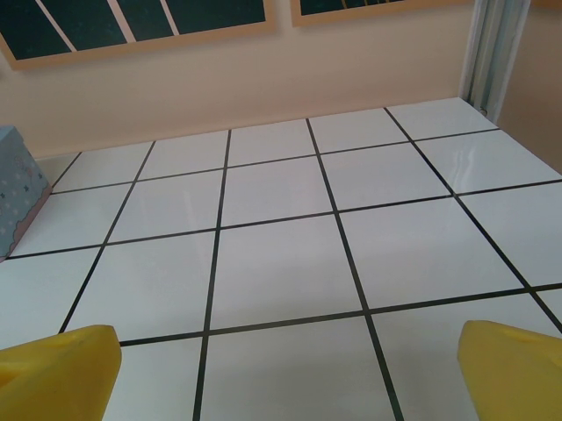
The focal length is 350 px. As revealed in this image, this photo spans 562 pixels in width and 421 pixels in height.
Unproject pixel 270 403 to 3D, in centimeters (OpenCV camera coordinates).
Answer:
(-0.5, 9.7, 17.7)

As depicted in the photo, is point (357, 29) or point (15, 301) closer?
point (15, 301)

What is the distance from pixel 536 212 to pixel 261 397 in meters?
0.239

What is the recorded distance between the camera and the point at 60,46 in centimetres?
41.3

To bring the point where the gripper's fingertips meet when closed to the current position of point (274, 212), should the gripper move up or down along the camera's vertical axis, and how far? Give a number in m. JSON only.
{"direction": "up", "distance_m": 0.036}

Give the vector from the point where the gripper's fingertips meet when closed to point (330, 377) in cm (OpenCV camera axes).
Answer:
(2.4, 5.2, 9.0)

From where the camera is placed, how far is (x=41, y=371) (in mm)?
68

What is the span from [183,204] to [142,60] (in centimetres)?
22.2

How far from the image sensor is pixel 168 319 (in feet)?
0.742

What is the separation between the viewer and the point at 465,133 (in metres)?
0.366

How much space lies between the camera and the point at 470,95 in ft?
1.489

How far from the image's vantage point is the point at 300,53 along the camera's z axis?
0.432 m

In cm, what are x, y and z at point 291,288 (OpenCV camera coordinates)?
(0.8, 5.0, 23.4)

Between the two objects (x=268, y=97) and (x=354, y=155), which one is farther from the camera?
(x=268, y=97)

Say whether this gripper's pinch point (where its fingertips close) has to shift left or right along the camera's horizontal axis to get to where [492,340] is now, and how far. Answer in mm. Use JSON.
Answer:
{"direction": "right", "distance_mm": 47}

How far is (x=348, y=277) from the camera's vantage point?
0.770 feet

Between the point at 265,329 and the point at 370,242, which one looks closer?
the point at 265,329

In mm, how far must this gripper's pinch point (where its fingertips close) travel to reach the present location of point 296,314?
127

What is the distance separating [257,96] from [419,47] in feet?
0.704

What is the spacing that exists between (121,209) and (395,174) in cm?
26.5

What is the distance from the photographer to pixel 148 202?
0.338 m

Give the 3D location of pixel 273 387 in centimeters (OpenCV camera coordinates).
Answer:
(-0.4, 9.2, 18.3)

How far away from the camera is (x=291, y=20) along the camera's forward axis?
411mm

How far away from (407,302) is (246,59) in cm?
35.3

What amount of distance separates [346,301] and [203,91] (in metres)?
0.348

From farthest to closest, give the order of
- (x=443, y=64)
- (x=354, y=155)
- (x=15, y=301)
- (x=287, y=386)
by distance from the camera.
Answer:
(x=443, y=64)
(x=354, y=155)
(x=15, y=301)
(x=287, y=386)

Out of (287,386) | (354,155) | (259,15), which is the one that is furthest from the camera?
(259,15)
